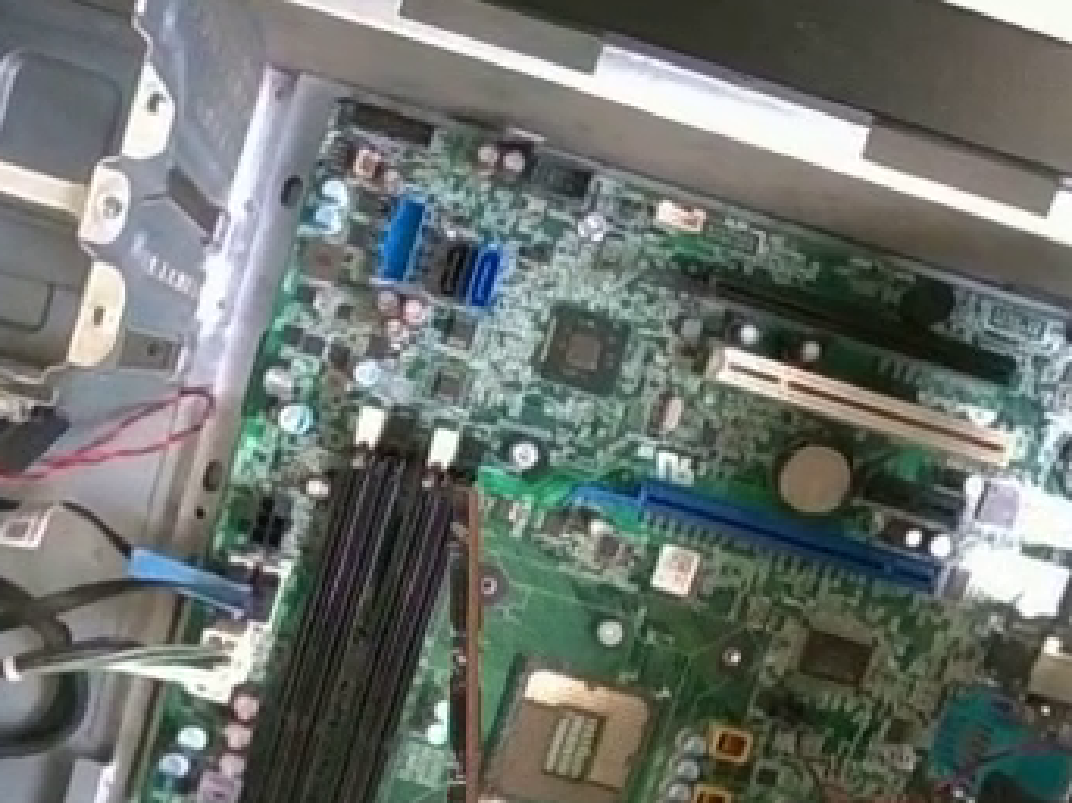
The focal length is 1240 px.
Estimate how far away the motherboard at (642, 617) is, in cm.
36.0
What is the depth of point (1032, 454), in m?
0.35
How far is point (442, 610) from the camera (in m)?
0.35
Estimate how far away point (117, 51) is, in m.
0.35
